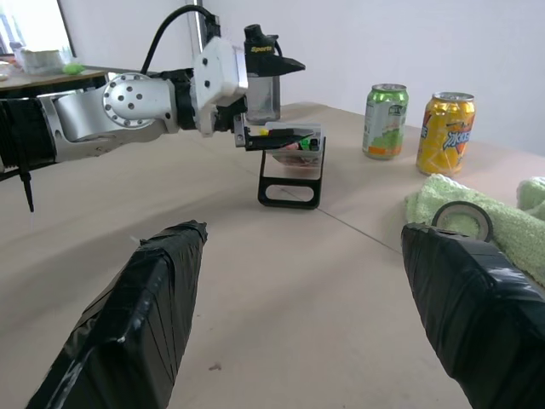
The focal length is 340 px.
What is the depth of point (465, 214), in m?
0.315
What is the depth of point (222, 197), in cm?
44.3
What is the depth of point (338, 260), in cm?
32.3
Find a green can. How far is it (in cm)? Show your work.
Position in the image: (387, 98)
Edge pixels: (379, 158), (389, 84)
Span in the image = √((389 − 379)² + (158 − 84)²) = 75 px
Physical span ≈ 11.1 cm
Depth = focal length × physical span / span in the image = 340 × 11.1 / 75 = 50.3 cm
